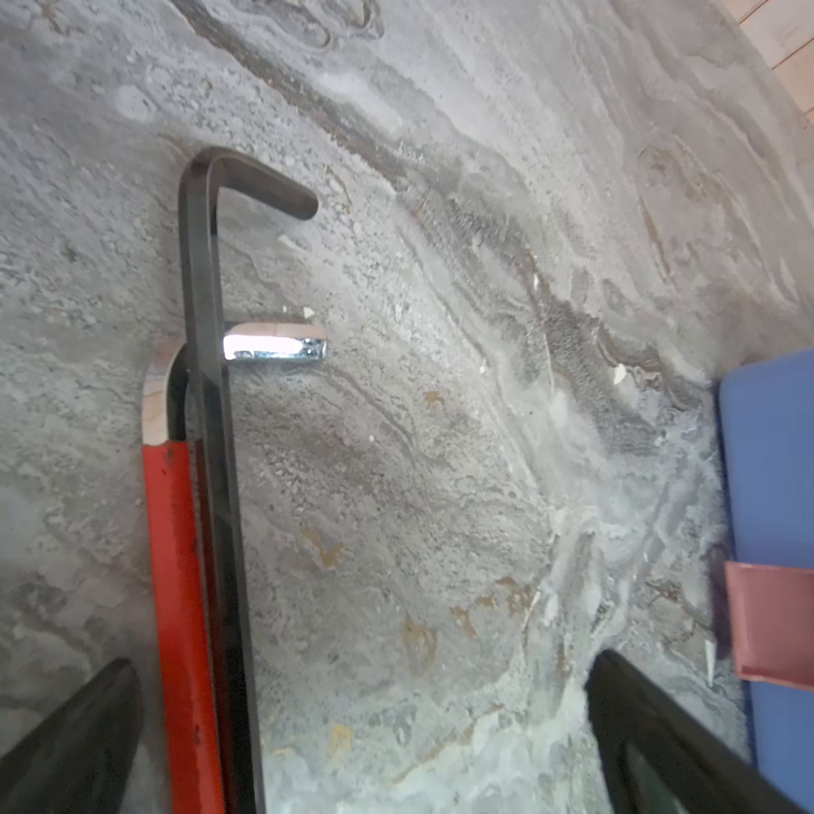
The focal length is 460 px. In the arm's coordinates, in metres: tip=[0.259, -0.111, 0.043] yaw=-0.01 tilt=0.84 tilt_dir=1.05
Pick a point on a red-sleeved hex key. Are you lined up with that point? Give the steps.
Red-sleeved hex key: at (176, 564)
Spot straight below the gripper: (297, 649)
Offset right in the image ≈ -0.034 m
Offset up in the image ≈ 0.022 m
Image right, in the arm's axes = (cos(yaw), sin(yaw)) = (cos(-0.01), sin(-0.01)) = (1.000, -0.010)
Image up, in the arm's axes = (-sin(yaw), cos(yaw)) = (0.010, 1.000)
Move = offset right * image right + offset up * image up = -0.034 * (1.000, -0.010) + 0.022 * (0.010, 1.000) = (-0.034, 0.022) m
Target = tip + move = (0.259, -0.111) + (-0.034, 0.022) = (0.225, -0.089) m
Distance to move = sqrt((-0.034)^2 + 0.022^2) = 0.040 m
Lined up (within 0.02 m)? 0.040 >= 0.02, so no
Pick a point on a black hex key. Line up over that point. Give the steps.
Black hex key: at (228, 528)
Spot straight below the gripper: (297, 649)
Offset right in the image ≈ -0.023 m
Offset up in the image ≈ 0.030 m
Image right, in the arm's axes = (cos(yaw), sin(yaw)) = (cos(-0.01), sin(-0.01)) = (1.000, -0.010)
Image up, in the arm's axes = (-sin(yaw), cos(yaw)) = (0.010, 1.000)
Move = offset right * image right + offset up * image up = -0.023 * (1.000, -0.010) + 0.030 * (0.010, 1.000) = (-0.023, 0.030) m
Target = tip + move = (0.259, -0.111) + (-0.023, 0.030) = (0.236, -0.081) m
Distance to move = sqrt((-0.023)^2 + 0.030^2) = 0.038 m
Already lined up (within 0.02 m)? 0.038 >= 0.02, so no
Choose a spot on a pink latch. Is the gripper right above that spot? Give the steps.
Pink latch: at (795, 635)
Spot straight below the gripper: (297, 649)
Offset right in the image ≈ 0.218 m
Offset up in the image ≈ -0.012 m (measured in the arm's xy plane; from this camera angle, the point appears above the landing spot)
Image right, in the arm's axes = (cos(yaw), sin(yaw)) = (cos(-0.01), sin(-0.01)) = (1.000, -0.010)
Image up, in the arm's axes = (-sin(yaw), cos(yaw)) = (0.010, 1.000)
Move = offset right * image right + offset up * image up = 0.218 * (1.000, -0.010) + (-0.012) * (0.010, 1.000) = (0.218, -0.014) m
Target = tip + move = (0.259, -0.111) + (0.218, -0.014) = (0.477, -0.125) m
Distance to move = sqrt(0.218^2 + (-0.014)^2) = 0.218 m
Lined up (within 0.02 m)? 0.218 >= 0.02, so no
